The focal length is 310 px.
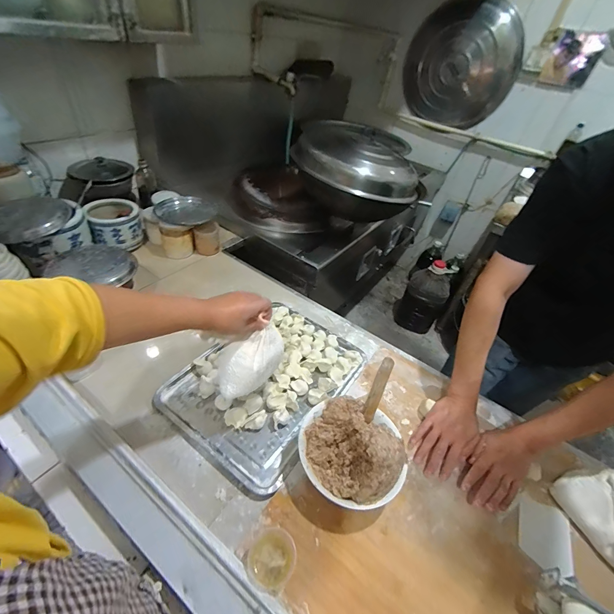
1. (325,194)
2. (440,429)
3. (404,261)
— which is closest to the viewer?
(440,429)

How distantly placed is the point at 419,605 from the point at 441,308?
1.75 m

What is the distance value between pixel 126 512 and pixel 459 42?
2441 millimetres

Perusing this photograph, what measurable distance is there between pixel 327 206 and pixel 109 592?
1.17m

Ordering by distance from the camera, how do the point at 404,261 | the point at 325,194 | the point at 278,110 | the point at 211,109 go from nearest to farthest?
the point at 325,194
the point at 211,109
the point at 278,110
the point at 404,261

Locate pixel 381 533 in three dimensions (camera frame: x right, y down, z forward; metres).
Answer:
(0.125, 0.381, 0.528)

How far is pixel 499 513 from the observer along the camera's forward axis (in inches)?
22.89

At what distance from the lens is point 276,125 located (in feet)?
5.14

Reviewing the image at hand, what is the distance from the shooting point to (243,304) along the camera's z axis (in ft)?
1.65

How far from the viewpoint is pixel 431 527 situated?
547 mm

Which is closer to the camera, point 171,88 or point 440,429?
point 440,429

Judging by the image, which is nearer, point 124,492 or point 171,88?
point 124,492

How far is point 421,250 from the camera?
2.35 m

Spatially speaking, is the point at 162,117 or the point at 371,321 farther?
the point at 371,321

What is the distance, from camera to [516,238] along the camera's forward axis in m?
0.65

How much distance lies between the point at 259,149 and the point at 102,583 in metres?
1.68

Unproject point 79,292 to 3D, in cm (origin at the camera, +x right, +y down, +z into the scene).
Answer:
(-24.1, -1.6, 32.7)

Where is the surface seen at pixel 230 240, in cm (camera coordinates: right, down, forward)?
(-28.8, -25.1, 116.6)

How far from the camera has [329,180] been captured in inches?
42.76

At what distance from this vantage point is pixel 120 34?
859 millimetres

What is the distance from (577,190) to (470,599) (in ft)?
2.32

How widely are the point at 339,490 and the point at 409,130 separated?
86.84 inches

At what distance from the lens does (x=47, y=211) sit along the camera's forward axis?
2.638 ft
